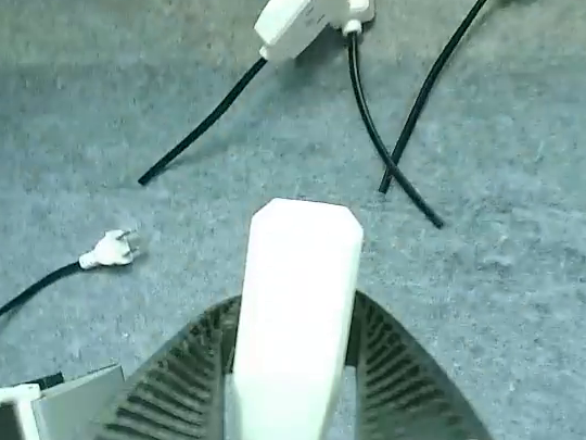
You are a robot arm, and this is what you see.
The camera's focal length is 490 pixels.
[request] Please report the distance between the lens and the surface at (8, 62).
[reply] 37.3cm
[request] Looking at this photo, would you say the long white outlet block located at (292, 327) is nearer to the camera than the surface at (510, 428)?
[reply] yep
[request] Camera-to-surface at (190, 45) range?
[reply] 32.3cm
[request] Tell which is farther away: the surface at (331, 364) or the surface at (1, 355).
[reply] the surface at (1, 355)
